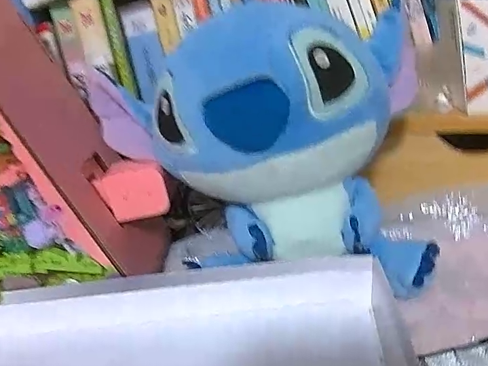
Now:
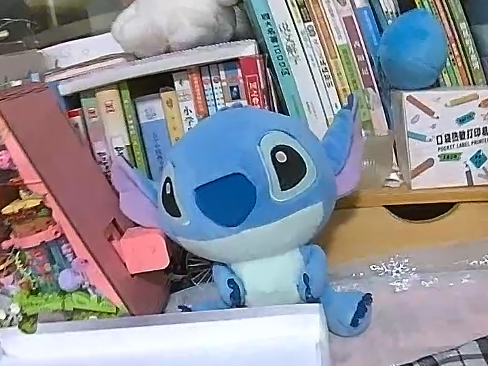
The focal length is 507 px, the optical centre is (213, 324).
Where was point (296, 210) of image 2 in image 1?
[342, 131]
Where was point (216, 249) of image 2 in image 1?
[233, 185]
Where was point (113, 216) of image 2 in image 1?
[93, 148]
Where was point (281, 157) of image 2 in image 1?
[321, 59]
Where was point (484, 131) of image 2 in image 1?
out of view
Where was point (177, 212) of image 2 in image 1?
[179, 137]
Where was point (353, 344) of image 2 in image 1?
[418, 310]
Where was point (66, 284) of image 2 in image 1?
[35, 240]
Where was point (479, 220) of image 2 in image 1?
out of view
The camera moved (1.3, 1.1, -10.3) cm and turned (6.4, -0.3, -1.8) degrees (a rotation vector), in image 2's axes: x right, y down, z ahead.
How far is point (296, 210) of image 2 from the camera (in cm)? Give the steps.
In image 1: (342, 131)
Lens distortion: too large to triangulate
Depth by eye ≈ 36.6 cm
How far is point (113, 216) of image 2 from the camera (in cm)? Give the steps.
In image 1: (93, 148)
Lens distortion: too large to triangulate
Depth by eye ≈ 44.7 cm
